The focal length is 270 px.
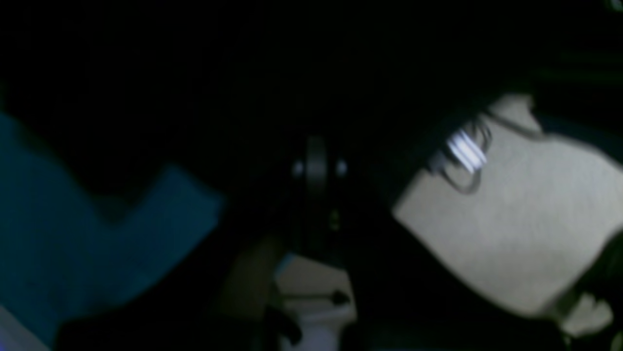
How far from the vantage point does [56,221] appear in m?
0.141

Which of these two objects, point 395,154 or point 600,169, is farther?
point 600,169

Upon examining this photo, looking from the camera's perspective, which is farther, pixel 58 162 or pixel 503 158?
pixel 503 158

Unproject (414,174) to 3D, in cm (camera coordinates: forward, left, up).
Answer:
(12.8, -4.7, 0.2)

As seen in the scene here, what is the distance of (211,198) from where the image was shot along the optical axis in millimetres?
134

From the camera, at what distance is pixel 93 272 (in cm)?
15.1

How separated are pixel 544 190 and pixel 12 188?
122.3cm

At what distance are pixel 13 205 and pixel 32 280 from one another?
0.050m

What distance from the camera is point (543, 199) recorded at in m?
0.915

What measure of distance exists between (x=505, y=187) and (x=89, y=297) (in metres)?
1.087

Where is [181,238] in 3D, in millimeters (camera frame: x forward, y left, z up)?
(142, 73, -32)

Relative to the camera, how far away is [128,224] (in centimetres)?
14.0

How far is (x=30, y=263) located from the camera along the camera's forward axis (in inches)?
5.93

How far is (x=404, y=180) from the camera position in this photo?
0.422ft

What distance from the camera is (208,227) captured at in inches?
5.49

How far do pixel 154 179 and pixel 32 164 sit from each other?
2.45 inches

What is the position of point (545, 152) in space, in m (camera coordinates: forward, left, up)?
(0.866, -0.758, 0.086)

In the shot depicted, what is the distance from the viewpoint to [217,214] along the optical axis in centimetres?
13.7

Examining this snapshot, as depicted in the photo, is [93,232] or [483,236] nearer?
[93,232]

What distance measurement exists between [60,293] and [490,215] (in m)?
1.098

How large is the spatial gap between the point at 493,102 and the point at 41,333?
295mm
